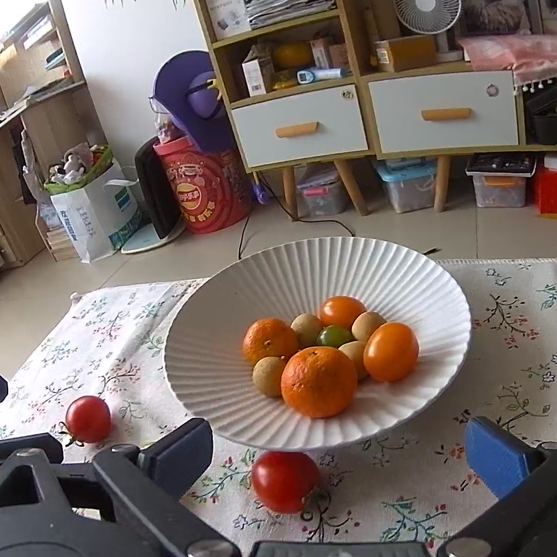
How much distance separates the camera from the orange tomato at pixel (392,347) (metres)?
I'd estimate 0.251 metres.
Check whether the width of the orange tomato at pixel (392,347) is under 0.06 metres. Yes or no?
Yes.
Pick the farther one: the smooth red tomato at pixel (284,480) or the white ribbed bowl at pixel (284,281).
The white ribbed bowl lies farther out.
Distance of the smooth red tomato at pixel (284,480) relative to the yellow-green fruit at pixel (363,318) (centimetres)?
approx 12.3 centimetres
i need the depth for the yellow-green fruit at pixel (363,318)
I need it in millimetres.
The camera is 291 millimetres from the yellow-green fruit at pixel (363,318).
